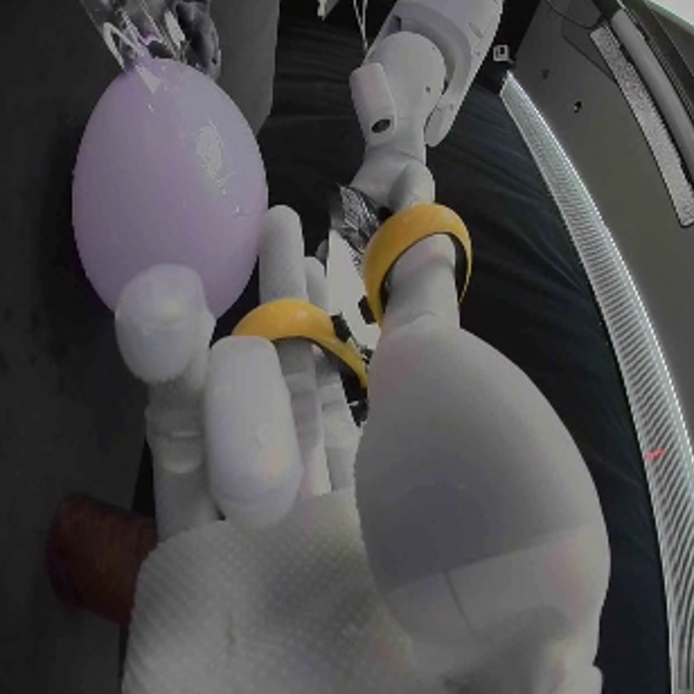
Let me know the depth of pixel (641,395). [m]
0.944
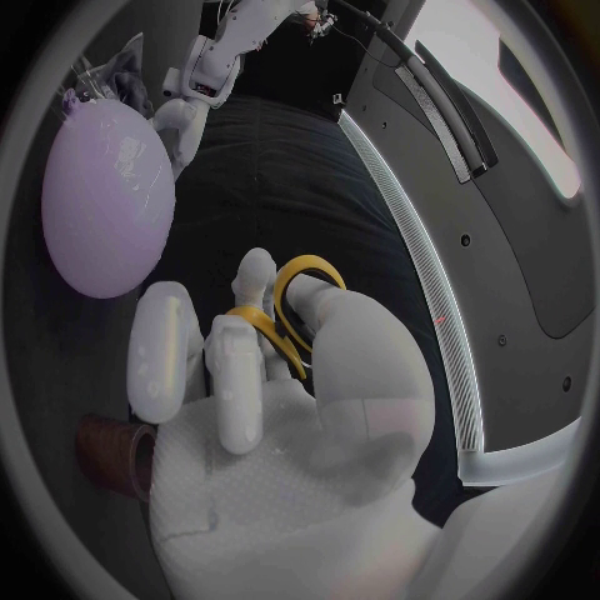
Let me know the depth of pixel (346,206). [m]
1.221
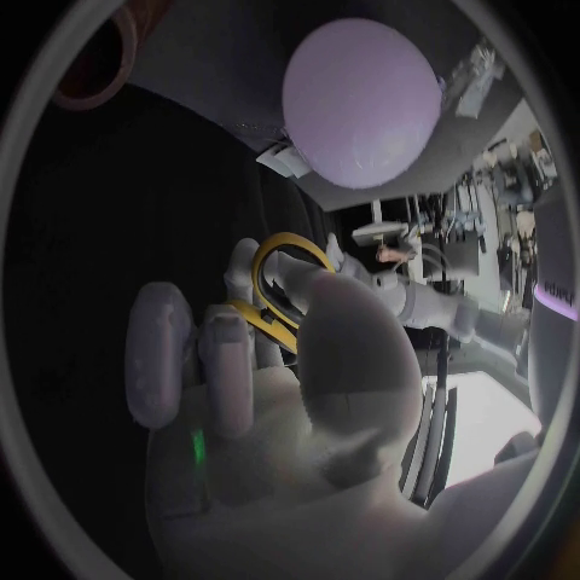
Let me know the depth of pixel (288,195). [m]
1.100
